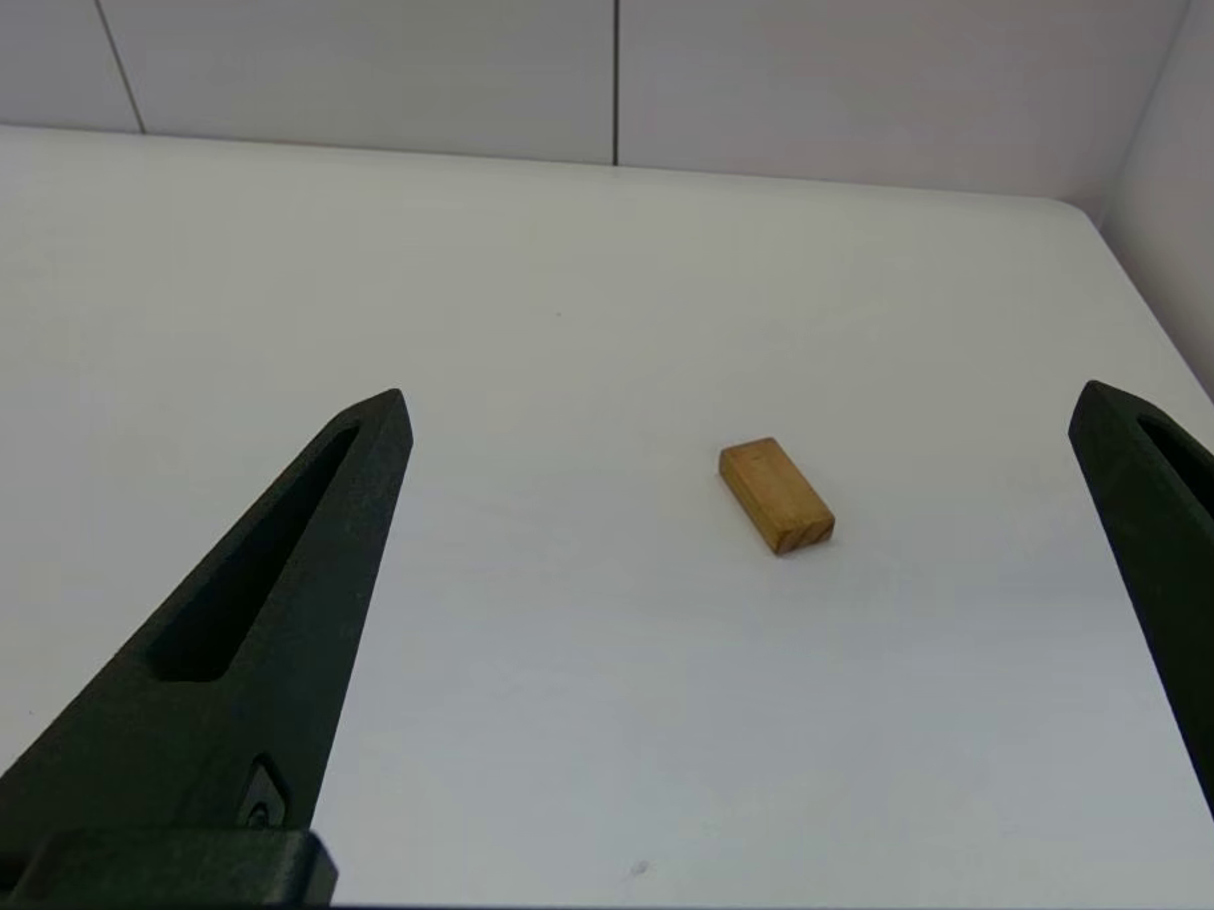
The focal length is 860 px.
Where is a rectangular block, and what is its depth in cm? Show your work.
Location: (778, 496)
Opposite edges: (746, 515), (803, 475)
Size in the image = sqrt((803 - 746)**2 + (515 - 475)**2) = 70 px
Actual size ~ 3.1 cm
Distance = focal length * actual size / size in the image = 860 * 3.1 / 70 = 38.1 cm
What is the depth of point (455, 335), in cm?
48.4
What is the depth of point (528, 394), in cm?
44.5
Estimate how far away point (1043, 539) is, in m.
0.376
